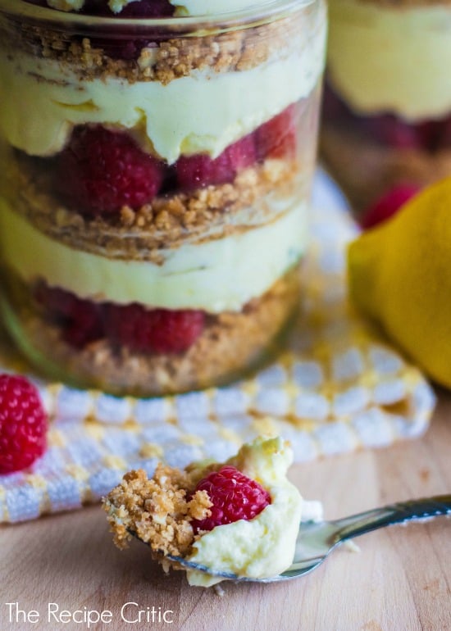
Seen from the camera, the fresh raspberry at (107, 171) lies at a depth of 286 mm.
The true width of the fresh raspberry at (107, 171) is 19 mm.
